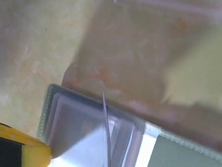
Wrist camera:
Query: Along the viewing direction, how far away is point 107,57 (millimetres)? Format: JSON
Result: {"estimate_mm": 200}
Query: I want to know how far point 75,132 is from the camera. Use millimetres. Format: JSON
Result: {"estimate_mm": 196}
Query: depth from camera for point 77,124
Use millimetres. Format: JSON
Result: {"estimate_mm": 195}
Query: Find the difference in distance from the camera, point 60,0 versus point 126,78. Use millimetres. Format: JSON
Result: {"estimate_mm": 40}
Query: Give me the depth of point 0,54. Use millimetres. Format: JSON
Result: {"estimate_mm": 268}
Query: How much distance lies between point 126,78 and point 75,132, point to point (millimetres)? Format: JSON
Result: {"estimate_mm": 54}
